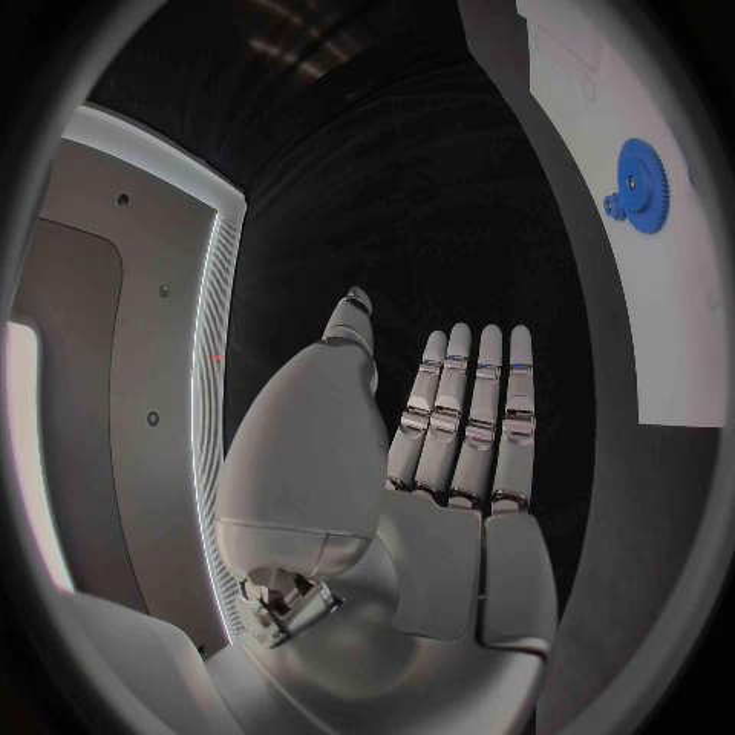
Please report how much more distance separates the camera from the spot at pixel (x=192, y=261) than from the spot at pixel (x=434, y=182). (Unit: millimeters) 351 millimeters
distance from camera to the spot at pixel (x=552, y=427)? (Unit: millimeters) 366 millimeters
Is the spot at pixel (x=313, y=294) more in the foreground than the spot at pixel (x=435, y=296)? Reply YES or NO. NO
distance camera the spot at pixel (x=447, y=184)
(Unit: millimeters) 499 millimeters
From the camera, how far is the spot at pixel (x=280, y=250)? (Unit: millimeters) 830 millimeters
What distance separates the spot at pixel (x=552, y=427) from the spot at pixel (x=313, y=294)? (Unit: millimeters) 783 millimeters
